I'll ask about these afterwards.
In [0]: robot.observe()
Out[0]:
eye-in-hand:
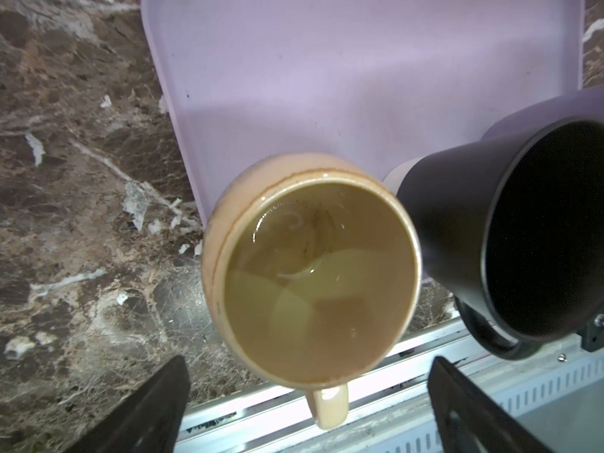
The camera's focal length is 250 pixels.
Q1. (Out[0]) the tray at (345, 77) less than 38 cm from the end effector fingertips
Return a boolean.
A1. True

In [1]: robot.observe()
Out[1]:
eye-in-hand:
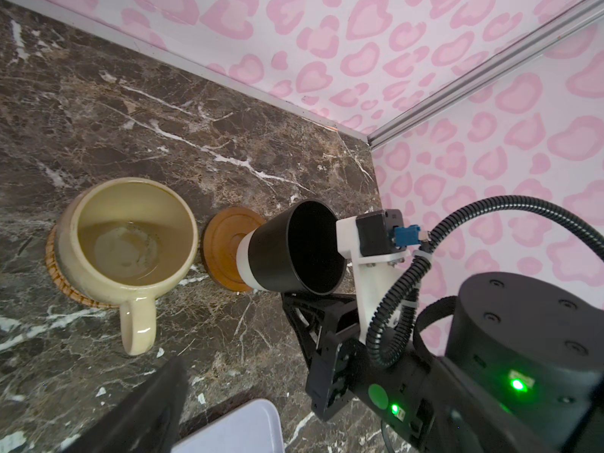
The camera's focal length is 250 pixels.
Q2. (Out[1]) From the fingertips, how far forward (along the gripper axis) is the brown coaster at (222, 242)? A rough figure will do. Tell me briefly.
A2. Around 23 cm to go.

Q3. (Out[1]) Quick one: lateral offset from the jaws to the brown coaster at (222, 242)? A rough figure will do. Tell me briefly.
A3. Should be 11 cm to the left.

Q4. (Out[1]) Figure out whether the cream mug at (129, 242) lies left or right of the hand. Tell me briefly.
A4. Should be left.

